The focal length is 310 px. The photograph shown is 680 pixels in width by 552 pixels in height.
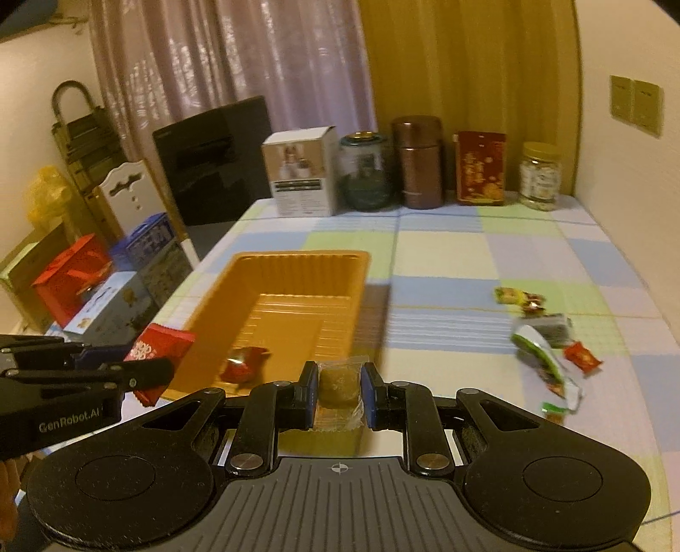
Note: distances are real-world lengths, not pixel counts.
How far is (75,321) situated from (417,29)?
3.672ft

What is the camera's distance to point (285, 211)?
0.707m

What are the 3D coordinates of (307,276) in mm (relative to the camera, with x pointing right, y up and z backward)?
(-47, 27, -472)

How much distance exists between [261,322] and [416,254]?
281 mm

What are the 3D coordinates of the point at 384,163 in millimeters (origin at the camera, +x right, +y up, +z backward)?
(97, 280, -633)

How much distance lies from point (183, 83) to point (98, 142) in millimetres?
817

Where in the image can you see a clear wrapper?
[338, 380]

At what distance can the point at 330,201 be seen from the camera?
0.671m

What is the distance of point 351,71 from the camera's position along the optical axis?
1.220m

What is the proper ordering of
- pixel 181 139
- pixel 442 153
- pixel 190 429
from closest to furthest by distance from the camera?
pixel 190 429 < pixel 442 153 < pixel 181 139

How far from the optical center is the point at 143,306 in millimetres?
837

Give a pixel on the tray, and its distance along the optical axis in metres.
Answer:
(298, 259), 0.464 metres

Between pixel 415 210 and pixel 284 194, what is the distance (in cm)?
28.8

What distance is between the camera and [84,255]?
0.923 meters

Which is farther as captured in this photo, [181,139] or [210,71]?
[210,71]

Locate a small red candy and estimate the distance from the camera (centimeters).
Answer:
(241, 364), 34.9 centimeters

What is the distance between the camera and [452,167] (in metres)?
0.644

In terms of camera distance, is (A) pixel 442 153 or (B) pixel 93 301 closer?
(A) pixel 442 153

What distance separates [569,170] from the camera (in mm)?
594

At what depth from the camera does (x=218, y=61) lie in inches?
48.83
